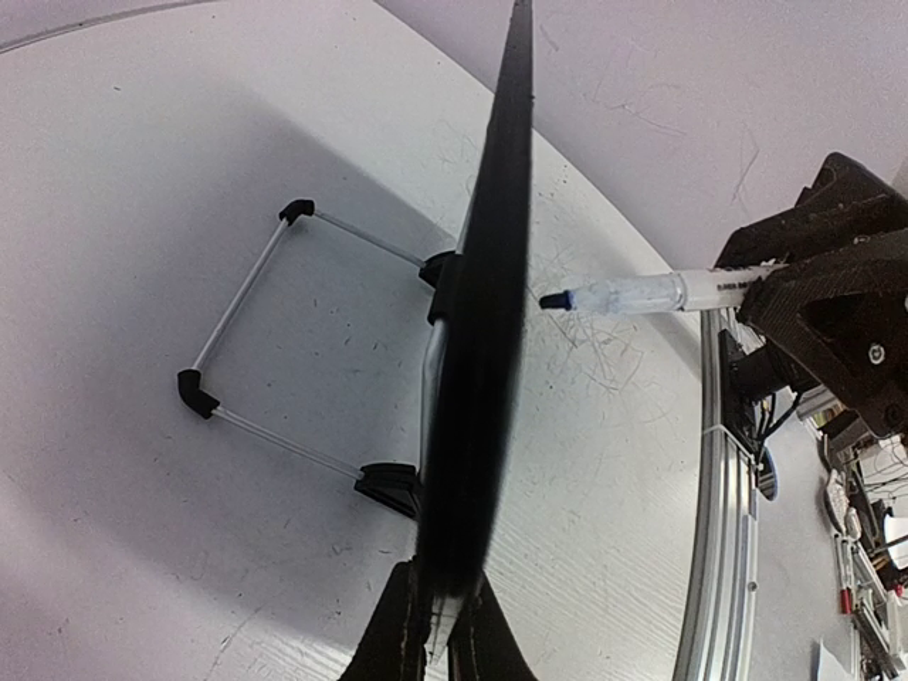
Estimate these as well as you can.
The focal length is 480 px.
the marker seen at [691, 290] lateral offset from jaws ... 2.4 in to the right.
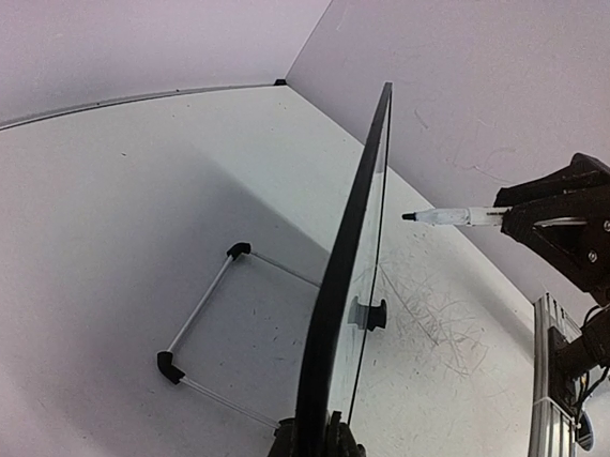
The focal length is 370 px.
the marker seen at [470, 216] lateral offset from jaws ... 3.1 in to the right.
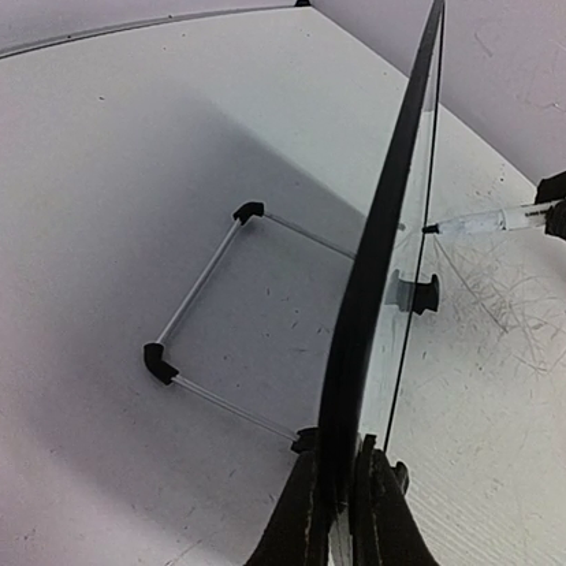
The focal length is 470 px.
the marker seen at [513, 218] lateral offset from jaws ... 2.9 in to the right.
